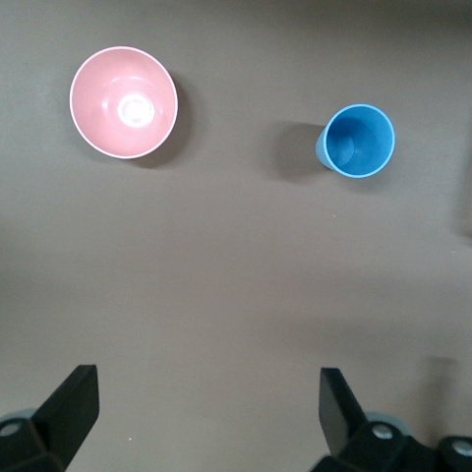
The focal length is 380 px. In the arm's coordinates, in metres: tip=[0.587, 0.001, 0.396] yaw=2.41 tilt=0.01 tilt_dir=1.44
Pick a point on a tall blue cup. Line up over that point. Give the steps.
Tall blue cup: pixel (356, 142)
Going straight down, the gripper lands at: (225, 244)
Error right in the picture ≈ 0.185 m
Error up in the picture ≈ 0.144 m
Picture right, in the arm's axes = (cos(yaw), sin(yaw)) = (cos(2.41), sin(2.41)) = (-0.744, 0.668)
Picture up, in the arm's axes = (-sin(yaw), cos(yaw)) = (-0.668, -0.744)
Move = error right × picture right + error up × picture up = 0.185 × (-0.744, 0.668) + 0.144 × (-0.668, -0.744) = (-0.234, 0.016) m
New position = tip + move = (0.587, 0.001) + (-0.234, 0.016) = (0.353, 0.017) m
Length of the move = √((-0.234)² + 0.016²) = 0.235 m
Already lined up (within 0.02 m)? 0.235 ≥ 0.02, so no
